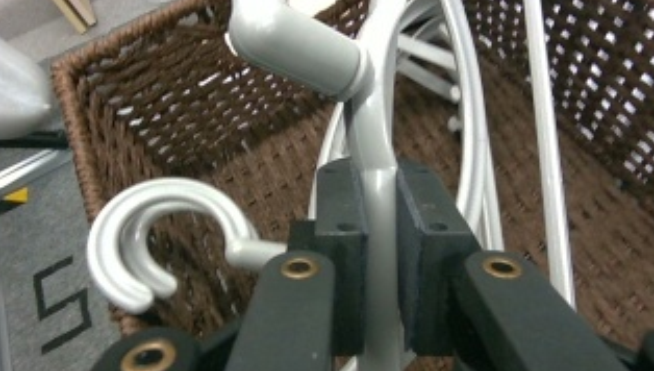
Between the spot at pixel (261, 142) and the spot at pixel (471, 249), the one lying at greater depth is the spot at pixel (261, 142).
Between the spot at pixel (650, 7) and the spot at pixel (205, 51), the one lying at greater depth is the spot at pixel (205, 51).
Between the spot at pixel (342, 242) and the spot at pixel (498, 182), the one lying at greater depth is the spot at pixel (498, 182).
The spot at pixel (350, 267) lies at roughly 8.0 centimeters from the camera.
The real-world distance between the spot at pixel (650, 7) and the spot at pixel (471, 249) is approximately 18.6 centimeters.
